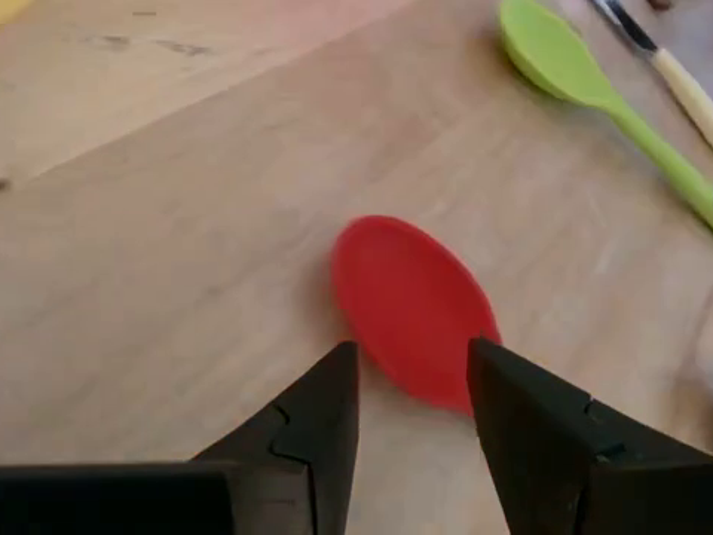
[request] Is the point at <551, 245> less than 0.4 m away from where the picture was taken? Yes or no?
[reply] yes
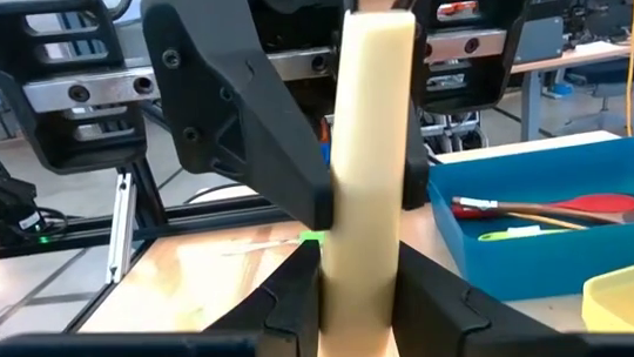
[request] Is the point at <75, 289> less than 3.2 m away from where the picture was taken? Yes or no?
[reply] yes
